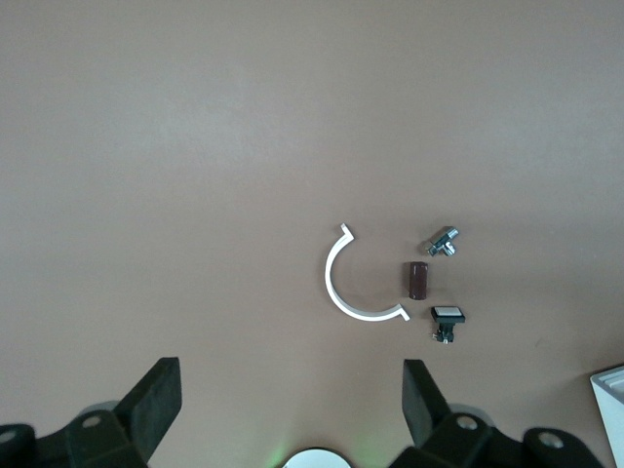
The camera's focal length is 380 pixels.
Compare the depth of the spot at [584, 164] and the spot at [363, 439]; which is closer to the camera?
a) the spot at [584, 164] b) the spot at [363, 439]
a)
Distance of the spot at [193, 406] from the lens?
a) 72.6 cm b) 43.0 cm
a)
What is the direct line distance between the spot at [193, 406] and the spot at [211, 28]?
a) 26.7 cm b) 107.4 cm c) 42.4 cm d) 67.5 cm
d)
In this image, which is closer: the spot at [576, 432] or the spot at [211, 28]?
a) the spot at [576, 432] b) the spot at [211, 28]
b)
